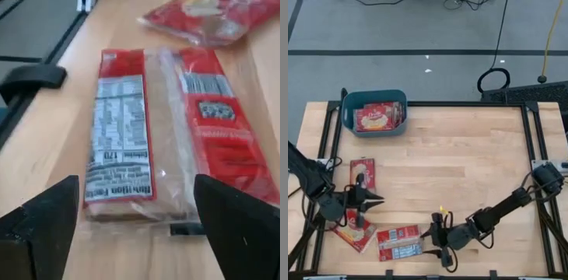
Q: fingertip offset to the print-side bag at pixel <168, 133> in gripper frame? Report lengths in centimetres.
2.5 centimeters right, 0.5 centimeters up, 5.3 centimeters forward.
